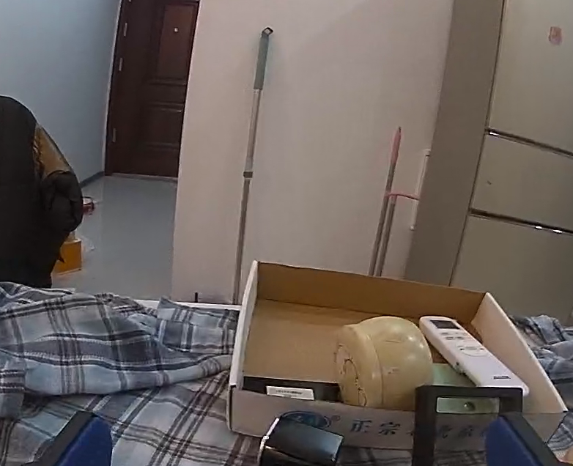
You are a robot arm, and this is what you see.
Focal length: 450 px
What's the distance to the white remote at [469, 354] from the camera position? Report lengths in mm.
about 339 mm
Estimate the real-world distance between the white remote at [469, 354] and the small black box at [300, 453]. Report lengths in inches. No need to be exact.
about 7 in
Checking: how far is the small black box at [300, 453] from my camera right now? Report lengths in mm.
about 219 mm
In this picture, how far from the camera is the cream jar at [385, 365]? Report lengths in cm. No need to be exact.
about 26 cm
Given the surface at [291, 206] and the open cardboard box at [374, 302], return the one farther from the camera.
the surface at [291, 206]
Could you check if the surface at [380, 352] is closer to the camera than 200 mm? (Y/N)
N
